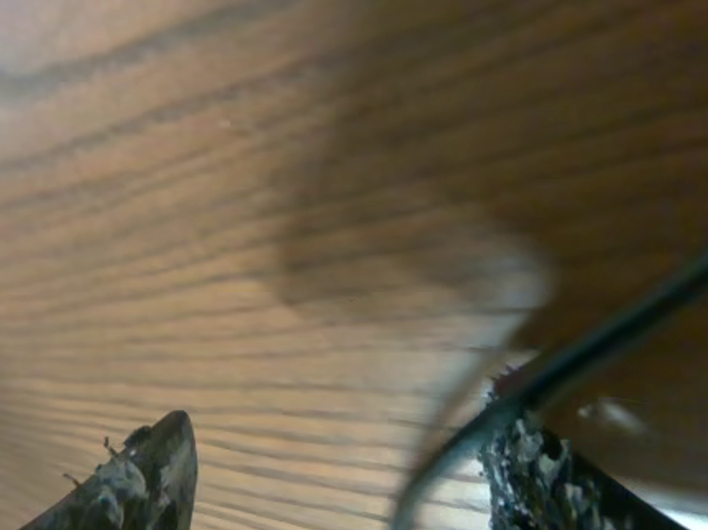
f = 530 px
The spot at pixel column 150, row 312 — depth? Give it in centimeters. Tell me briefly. Maybe 14.3 centimetres.
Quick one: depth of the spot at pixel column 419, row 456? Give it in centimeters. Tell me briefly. About 11.1 centimetres from the camera.
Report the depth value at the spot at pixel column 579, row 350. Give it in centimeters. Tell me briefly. It's 8.7 centimetres away.
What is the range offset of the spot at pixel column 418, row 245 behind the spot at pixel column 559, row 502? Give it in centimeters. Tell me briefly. 2.7 centimetres farther.
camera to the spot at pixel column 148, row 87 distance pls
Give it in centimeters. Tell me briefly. I'd estimate 11.7 centimetres.
